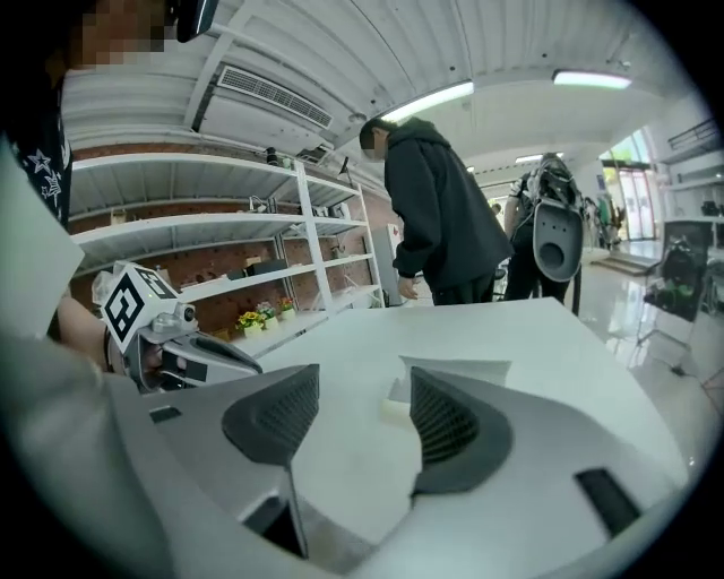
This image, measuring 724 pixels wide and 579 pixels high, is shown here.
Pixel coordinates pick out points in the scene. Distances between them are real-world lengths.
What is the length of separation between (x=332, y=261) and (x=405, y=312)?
115.9 cm

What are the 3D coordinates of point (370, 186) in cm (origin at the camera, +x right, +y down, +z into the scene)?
(16.1, -221.1, 349.4)

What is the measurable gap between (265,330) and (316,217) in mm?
1086

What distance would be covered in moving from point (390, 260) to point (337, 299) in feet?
4.836

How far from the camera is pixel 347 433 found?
0.603 feet

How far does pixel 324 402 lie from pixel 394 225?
320.1 cm

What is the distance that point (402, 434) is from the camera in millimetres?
168

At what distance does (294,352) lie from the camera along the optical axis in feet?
1.501

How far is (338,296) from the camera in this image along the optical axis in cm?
198.3

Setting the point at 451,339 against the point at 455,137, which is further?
the point at 455,137

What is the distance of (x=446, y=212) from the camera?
0.531m

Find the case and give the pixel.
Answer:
(455,374)

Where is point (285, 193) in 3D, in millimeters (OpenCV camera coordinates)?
(-838, -987, 1628)

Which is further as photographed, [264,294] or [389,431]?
[264,294]

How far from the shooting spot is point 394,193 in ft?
1.772

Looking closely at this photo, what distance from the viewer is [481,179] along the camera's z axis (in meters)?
3.831

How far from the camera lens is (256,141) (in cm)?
138.6

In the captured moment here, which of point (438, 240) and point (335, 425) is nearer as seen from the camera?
point (335, 425)
